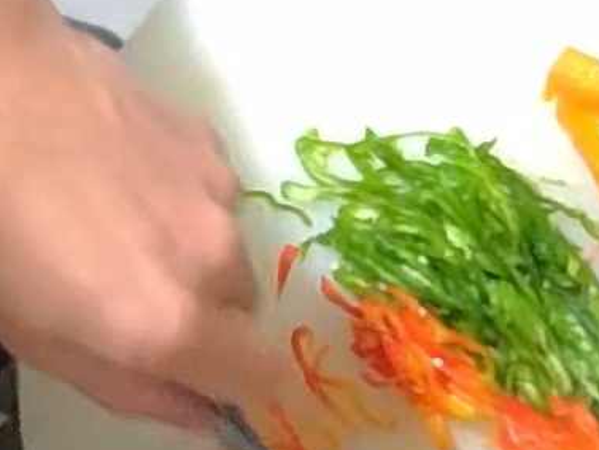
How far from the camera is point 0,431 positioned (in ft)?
1.707

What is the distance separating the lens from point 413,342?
1.228ft

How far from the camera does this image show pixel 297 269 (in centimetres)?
39.4

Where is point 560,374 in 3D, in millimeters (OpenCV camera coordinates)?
(102, 59, 368)

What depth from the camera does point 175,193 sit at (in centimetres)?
25.2

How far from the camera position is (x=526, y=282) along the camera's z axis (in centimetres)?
37.3

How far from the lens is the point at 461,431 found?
37.9 centimetres

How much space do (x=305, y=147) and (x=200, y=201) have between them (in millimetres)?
149

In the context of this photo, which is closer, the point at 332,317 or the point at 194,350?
the point at 194,350

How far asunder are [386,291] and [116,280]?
0.158 metres

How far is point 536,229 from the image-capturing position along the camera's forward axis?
0.371m

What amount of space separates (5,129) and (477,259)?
0.197m

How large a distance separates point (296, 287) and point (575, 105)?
0.137 metres

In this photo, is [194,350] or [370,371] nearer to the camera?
[194,350]

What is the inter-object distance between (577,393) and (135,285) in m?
0.201

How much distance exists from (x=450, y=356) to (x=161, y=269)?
0.163m

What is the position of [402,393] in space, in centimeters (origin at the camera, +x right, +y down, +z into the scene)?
(4.2, 6.6, 38.0)

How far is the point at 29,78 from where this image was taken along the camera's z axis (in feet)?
0.793

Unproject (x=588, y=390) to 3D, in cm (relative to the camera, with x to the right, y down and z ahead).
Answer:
(11.3, 6.5, 36.6)

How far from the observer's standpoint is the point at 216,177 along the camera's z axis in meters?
0.268
